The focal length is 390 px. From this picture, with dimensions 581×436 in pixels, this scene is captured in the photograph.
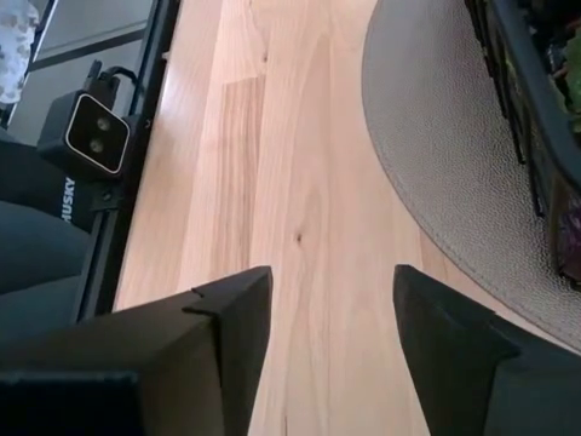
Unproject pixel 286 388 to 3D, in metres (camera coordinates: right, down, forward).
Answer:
(-0.002, 0.085, 0.197)

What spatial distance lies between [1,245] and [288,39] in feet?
1.518

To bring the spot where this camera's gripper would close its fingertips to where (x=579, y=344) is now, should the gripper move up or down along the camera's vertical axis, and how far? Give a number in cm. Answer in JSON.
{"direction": "down", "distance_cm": 3.4}

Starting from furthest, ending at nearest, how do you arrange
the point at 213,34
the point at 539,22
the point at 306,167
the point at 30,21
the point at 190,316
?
the point at 30,21 > the point at 213,34 > the point at 306,167 > the point at 539,22 > the point at 190,316

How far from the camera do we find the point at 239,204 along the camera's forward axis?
25.4 centimetres

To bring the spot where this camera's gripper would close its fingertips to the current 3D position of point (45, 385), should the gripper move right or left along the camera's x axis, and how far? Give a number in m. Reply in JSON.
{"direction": "left", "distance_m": 0.034}

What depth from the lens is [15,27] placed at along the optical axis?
7.387 feet

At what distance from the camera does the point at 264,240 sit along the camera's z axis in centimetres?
23.6

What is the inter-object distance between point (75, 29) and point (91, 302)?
2.459 metres

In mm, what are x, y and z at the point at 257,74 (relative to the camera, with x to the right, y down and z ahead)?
(-25, -107, 295)

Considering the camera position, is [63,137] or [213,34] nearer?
[63,137]

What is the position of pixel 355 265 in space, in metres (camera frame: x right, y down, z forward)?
(0.035, 0.025, 0.209)

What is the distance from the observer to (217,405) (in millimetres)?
57

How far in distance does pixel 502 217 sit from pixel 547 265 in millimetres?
30

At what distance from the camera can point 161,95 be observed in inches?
13.02

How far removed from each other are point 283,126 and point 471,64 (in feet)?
0.396

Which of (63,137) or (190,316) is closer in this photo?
(190,316)

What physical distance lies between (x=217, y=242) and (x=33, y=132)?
2093 millimetres

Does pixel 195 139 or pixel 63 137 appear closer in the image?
pixel 63 137

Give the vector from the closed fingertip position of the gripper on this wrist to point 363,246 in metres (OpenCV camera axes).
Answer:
(0.027, -0.004, 0.103)

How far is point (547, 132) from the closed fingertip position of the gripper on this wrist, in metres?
0.062

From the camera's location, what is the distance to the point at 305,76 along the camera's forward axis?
0.277 meters

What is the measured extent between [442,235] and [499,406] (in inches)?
5.70

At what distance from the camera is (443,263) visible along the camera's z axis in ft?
0.629

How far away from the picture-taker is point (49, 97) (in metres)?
1.995

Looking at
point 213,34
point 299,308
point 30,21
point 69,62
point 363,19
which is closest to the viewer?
point 299,308

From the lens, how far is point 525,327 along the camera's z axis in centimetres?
16.9
